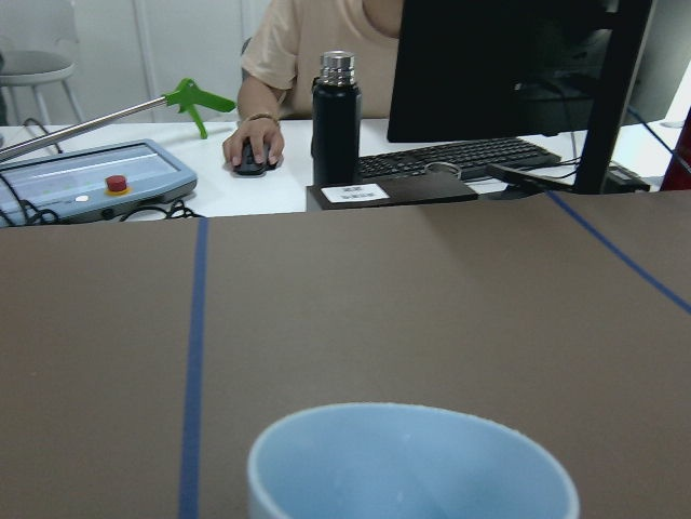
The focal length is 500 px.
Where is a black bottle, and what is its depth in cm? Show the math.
Position in the image: (337, 97)
Edge pixels: (313, 118), (360, 118)
Size in the image = 360 − 313 = 47 px
Physical size ≈ 6.0 cm
Depth = focal length × physical size / size in the image = 500 × 6.0 / 47 = 63.8 cm
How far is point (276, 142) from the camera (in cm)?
87.1
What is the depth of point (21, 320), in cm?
36.1
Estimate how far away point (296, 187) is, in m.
0.808
